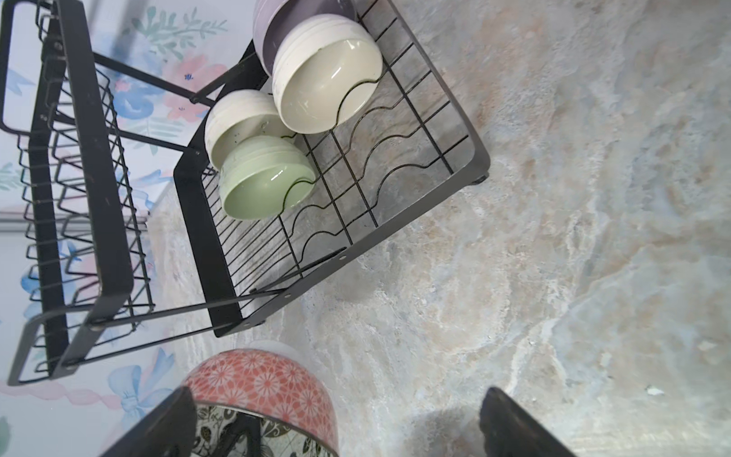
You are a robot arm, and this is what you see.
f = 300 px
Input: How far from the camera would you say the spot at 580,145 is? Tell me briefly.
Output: About 0.26 meters from the camera.
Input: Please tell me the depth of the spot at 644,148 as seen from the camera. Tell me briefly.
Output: About 0.24 meters from the camera.
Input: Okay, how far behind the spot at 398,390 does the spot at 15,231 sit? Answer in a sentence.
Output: Depth difference is 0.21 meters.
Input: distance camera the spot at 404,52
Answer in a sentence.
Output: I'd say 0.34 meters.
